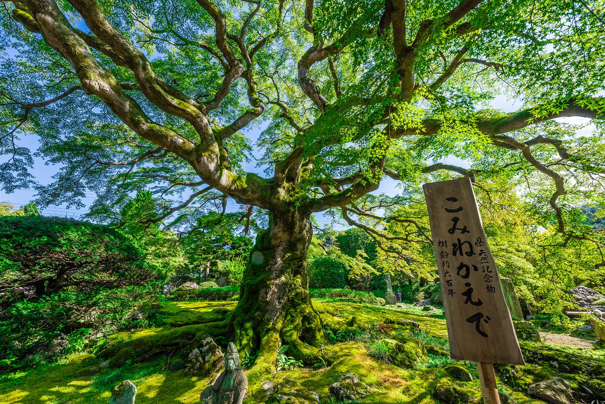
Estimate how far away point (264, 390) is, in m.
2.650
